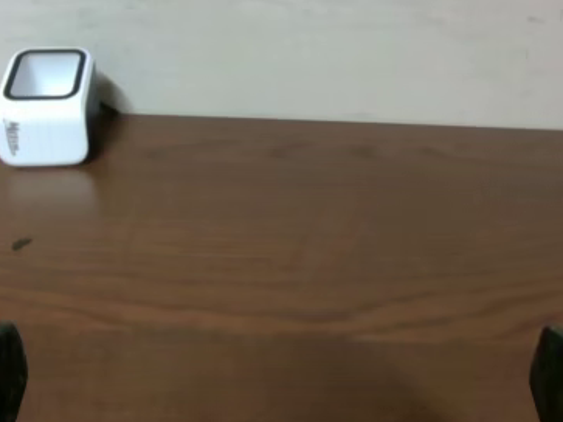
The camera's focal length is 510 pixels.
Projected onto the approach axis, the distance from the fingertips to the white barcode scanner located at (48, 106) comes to 0.39 m.
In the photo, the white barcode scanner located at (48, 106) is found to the left of the gripper.
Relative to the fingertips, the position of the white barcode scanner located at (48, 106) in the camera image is higher.
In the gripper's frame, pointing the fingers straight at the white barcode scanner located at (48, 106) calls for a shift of 0.21 m left and 0.06 m down.
